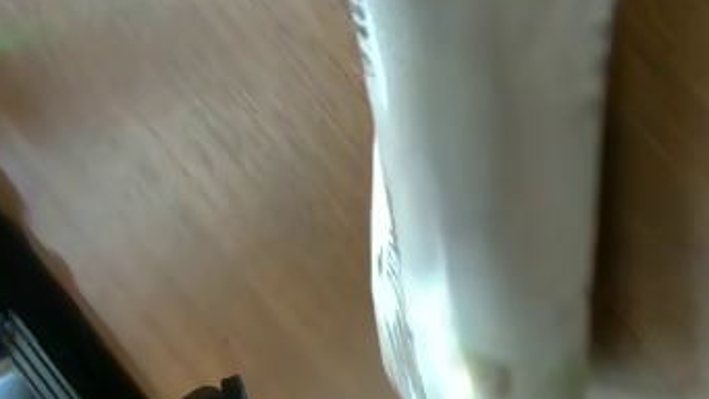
* **the spot at pixel 314,144 depth:** 17 centimetres
* **Euclidean distance the spot at pixel 59,188 to the spot at pixel 635,333:** 24 centimetres
* **farther item, the spot at pixel 242,181 vs the spot at pixel 59,188:** the spot at pixel 59,188
* **proximity winner the spot at pixel 129,100 vs the spot at pixel 537,55:** the spot at pixel 537,55
* **line length the spot at pixel 175,75 to the spot at pixel 242,181:** 4 centimetres
* **sensor-to-spot at pixel 635,333 distance:** 13 centimetres
* **the spot at pixel 175,75 observed depth:** 20 centimetres
